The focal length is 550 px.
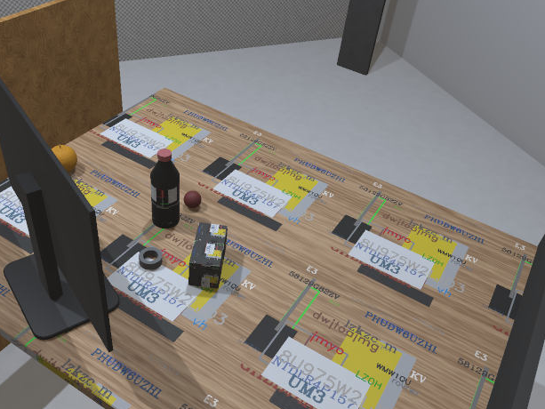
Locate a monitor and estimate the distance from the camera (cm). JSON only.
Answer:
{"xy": [50, 230], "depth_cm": 98.8}

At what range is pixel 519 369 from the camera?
886 mm

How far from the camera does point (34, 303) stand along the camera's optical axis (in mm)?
1070

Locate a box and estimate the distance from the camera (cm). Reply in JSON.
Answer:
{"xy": [207, 255], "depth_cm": 113.6}

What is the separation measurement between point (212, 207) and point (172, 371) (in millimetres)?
460

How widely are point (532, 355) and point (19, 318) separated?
91.5 cm

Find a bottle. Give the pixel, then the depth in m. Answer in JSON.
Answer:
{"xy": [164, 191], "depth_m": 1.208}

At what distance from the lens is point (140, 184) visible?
1390mm

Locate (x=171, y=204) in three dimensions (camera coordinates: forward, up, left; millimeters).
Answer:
(1239, -1, 228)

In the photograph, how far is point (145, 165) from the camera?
4.758ft

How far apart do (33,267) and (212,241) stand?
1.224 feet

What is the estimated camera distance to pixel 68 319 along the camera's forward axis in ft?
3.448

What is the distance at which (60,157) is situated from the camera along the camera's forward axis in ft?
4.415

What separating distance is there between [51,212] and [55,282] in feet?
0.661

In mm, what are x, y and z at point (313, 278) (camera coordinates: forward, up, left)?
(1214, -163, -90)

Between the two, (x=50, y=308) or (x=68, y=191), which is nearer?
(x=68, y=191)

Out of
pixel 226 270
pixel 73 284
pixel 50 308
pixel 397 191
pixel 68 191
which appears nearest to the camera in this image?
pixel 68 191

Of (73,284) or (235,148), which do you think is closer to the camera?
(73,284)

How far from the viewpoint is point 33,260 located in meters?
1.152

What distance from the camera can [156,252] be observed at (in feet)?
3.937
